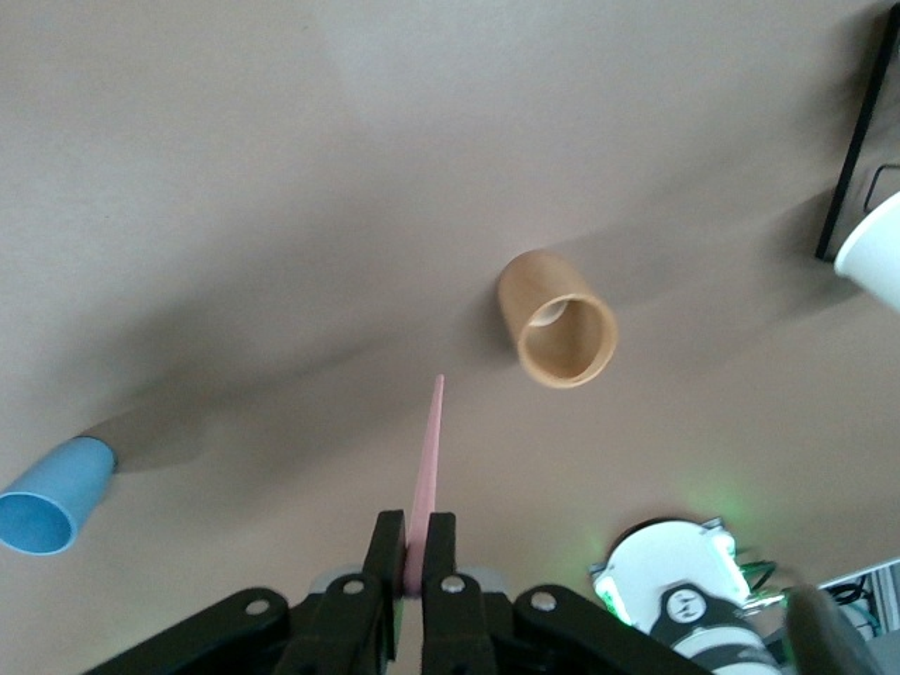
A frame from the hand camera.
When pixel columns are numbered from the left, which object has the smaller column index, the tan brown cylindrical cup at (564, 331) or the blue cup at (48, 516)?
the blue cup
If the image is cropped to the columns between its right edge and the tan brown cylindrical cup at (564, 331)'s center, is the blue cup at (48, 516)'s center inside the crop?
no
